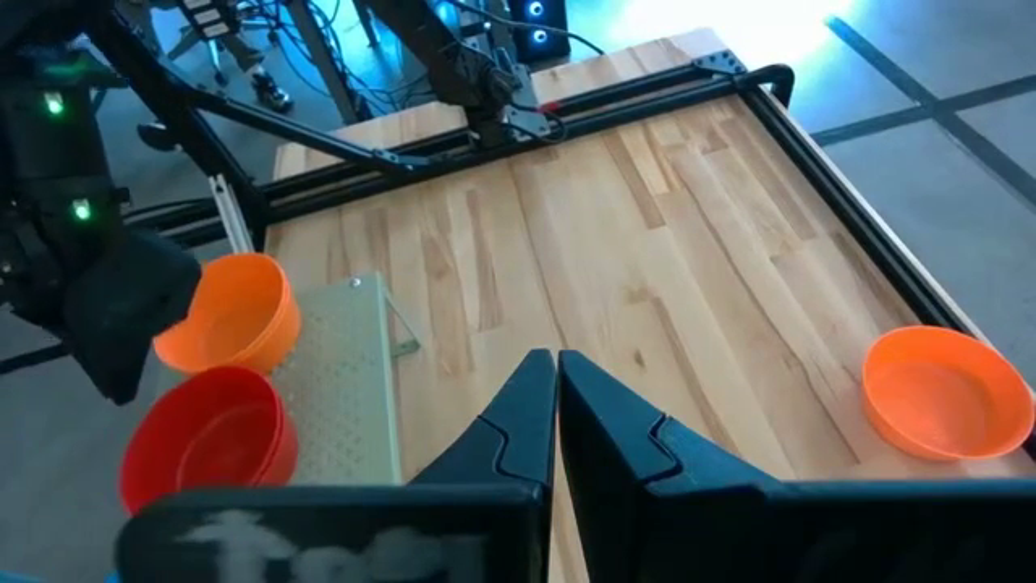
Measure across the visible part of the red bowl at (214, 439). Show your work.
Physical span ≈ 12.1 cm
Edge pixels: (127, 449), (289, 418)
Span in the image = √((289 − 127)² + (449 − 418)²) = 165 px
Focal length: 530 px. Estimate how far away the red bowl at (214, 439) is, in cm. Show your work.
Distance from the camera = focal length × physical span ÷ span in the image = 530 × 12.1 ÷ 165 = 38.9 cm
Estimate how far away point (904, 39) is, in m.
2.085
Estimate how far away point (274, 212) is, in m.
0.776
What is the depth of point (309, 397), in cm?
44.0
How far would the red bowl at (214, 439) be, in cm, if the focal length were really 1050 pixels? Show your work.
Distance from the camera = focal length × physical span ÷ span in the image = 1050 × 12.1 ÷ 165 = 77.0 cm
